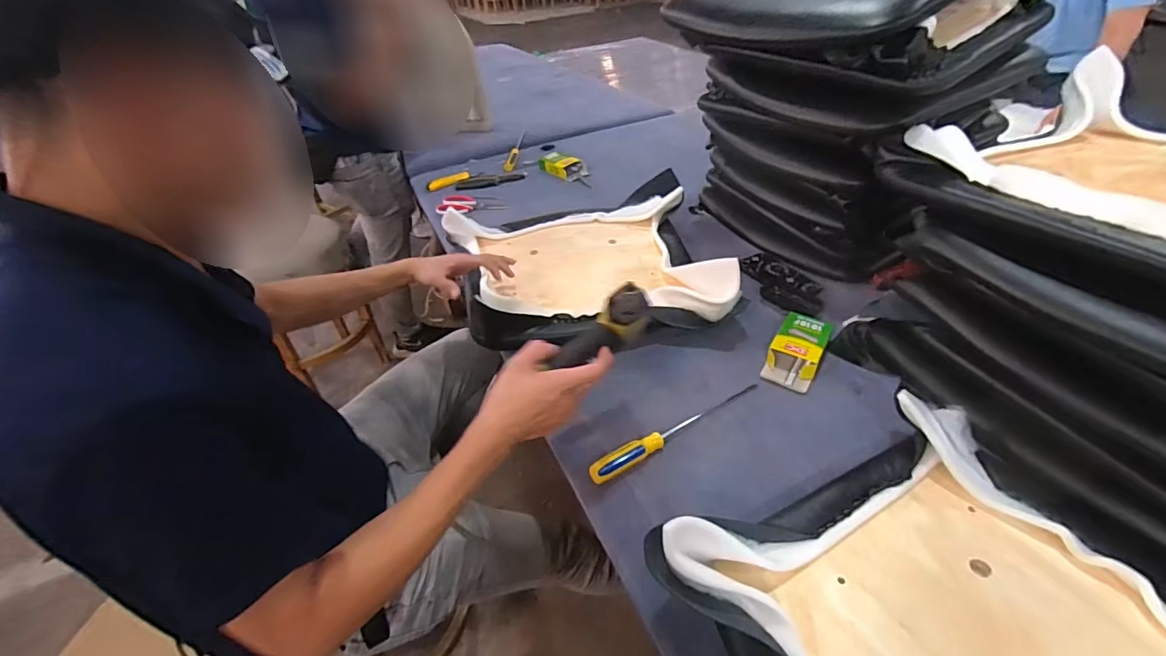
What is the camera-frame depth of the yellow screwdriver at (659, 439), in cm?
72.2
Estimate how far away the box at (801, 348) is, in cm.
82.0
